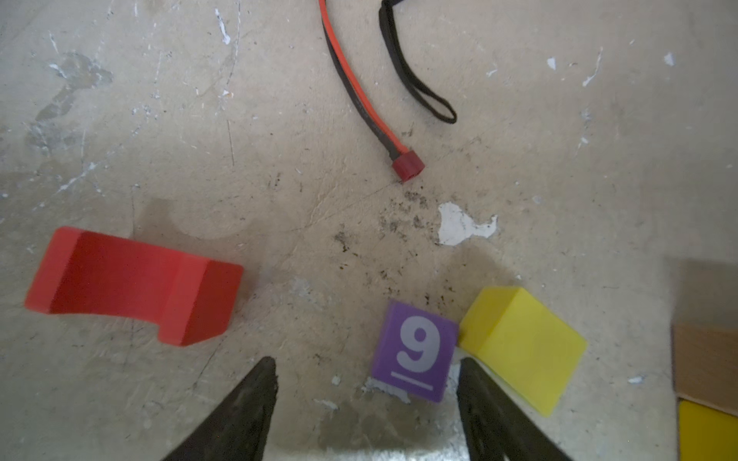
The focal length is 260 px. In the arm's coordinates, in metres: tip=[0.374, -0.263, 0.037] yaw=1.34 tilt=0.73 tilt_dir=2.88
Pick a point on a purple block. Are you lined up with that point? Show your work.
Purple block: pixel (413, 352)
Spot straight below the gripper: (363, 362)
Gap right in the image ≈ 0.020 m
Gap up in the image ≈ 0.007 m
Image right, in the arm's axes = (cos(yaw), sin(yaw)) = (cos(1.34), sin(1.34)) = (0.229, 0.973)
Image up, in the arm's axes = (-sin(yaw), cos(yaw)) = (-0.973, 0.229)
Move = gap right * image right + gap up * image up = 0.020 * (0.229, 0.973) + 0.007 * (-0.973, 0.229) = (-0.002, 0.021) m
Target = tip + move = (0.374, -0.263) + (-0.002, 0.021) = (0.372, -0.242) m
Distance to move = sqrt((-0.002)^2 + 0.021^2) = 0.021 m
Lined up (within 0.02 m)? 0.021 >= 0.02, so no
